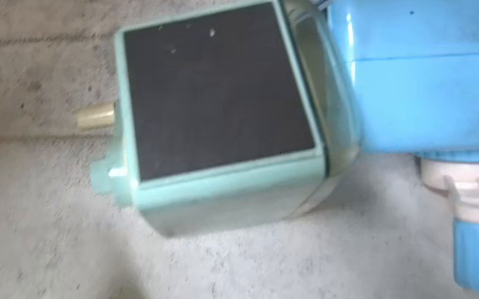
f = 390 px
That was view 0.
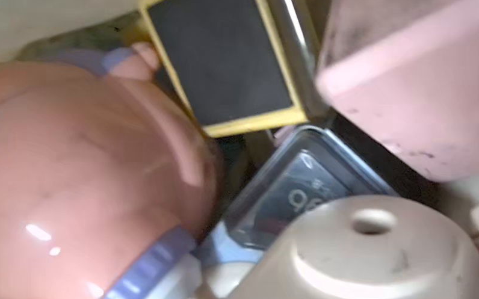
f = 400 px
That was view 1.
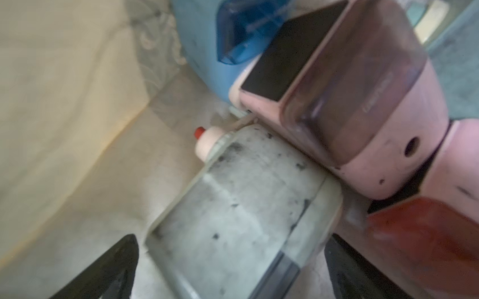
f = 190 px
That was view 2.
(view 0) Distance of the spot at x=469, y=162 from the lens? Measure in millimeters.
138 mm
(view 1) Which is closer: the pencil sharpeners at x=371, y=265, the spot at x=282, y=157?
the pencil sharpeners at x=371, y=265
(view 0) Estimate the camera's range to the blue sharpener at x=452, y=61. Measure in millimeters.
124 mm
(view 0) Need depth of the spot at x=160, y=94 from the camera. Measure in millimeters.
99 mm
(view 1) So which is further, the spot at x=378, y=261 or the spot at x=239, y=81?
the spot at x=239, y=81
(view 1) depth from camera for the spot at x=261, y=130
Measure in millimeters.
121 mm
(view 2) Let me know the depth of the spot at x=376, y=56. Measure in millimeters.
73 mm
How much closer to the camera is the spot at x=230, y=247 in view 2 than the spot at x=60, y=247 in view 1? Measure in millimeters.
29 mm
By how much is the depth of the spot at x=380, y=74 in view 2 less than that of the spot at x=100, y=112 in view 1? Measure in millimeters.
41 mm
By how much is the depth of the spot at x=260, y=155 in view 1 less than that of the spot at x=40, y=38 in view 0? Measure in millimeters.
39 mm
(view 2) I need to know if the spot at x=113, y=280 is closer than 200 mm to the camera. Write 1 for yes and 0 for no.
1
